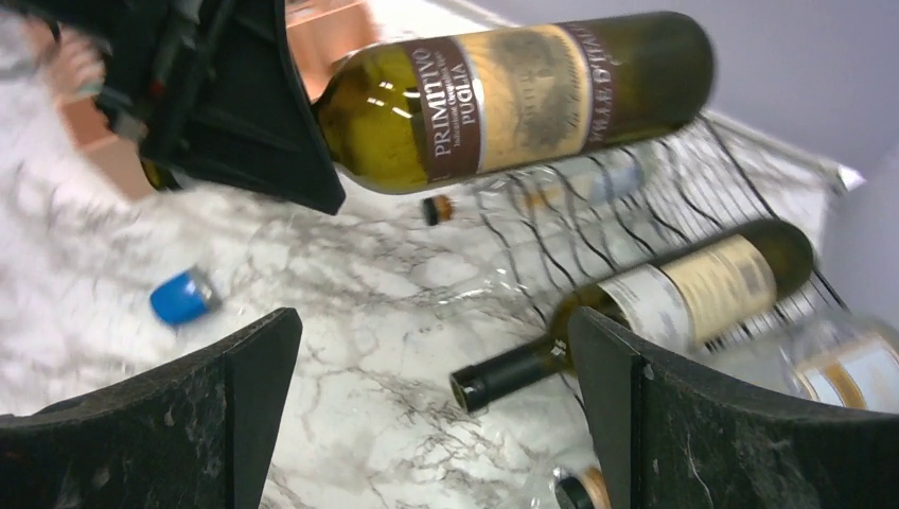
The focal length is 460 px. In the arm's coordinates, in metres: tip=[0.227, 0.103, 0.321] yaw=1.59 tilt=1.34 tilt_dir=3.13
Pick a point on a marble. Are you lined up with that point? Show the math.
Marble: pixel (382, 448)
Spot straight below the gripper: (406, 427)
Error right in the image ≈ -0.021 m
Error up in the image ≈ -0.018 m
Image right, in the arm's axes = (cos(yaw), sin(yaw)) = (cos(1.59), sin(1.59)) = (-0.019, 1.000)
Image up, in the arm's axes = (-sin(yaw), cos(yaw)) = (-1.000, -0.019)
Move = error right × image right + error up × image up = -0.021 × (-0.019, 1.000) + (-0.018) × (-1.000, -0.019) = (0.018, -0.021) m
Goal = tip + move = (0.227, 0.103) + (0.018, -0.021) = (0.245, 0.082) m
Length of the move = √(0.018² + (-0.021)²) = 0.028 m
Lined up (within 0.02 m)? 0.028 ≥ 0.02, so no
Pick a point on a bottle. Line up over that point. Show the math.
Bottle: pixel (716, 281)
Spot straight below the gripper: (406, 427)
Error right in the image ≈ 0.206 m
Error up in the image ≈ 0.077 m
Image right, in the arm's axes = (cos(yaw), sin(yaw)) = (cos(1.59), sin(1.59)) = (-0.019, 1.000)
Image up, in the arm's axes = (-sin(yaw), cos(yaw)) = (-1.000, -0.019)
Move = error right × image right + error up × image up = 0.206 × (-0.019, 1.000) + 0.077 × (-1.000, -0.019) = (-0.081, 0.205) m
Goal = tip + move = (0.227, 0.103) + (-0.081, 0.205) = (0.146, 0.308) m
Length of the move = √((-0.081)² + 0.205²) = 0.220 m
Lined up to begin with (within 0.02 m)? 0.220 ≥ 0.02, so no
